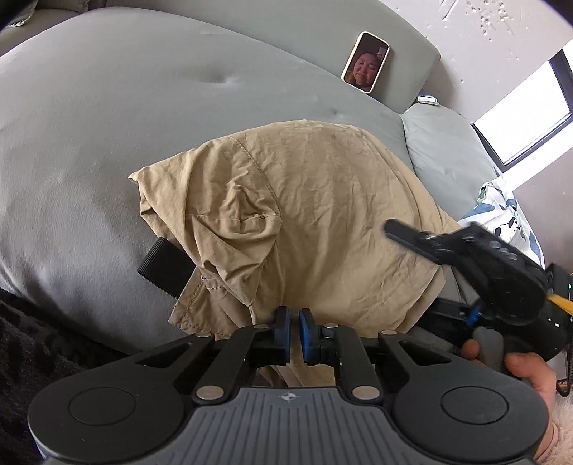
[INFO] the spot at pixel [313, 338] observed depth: 103 mm
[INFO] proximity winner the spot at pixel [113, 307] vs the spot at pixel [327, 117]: the spot at pixel [113, 307]
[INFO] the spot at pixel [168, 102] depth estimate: 242 mm
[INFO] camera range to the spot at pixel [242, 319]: 135 mm
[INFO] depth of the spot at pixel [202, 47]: 343 mm
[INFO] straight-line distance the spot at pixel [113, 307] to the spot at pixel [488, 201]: 556 mm
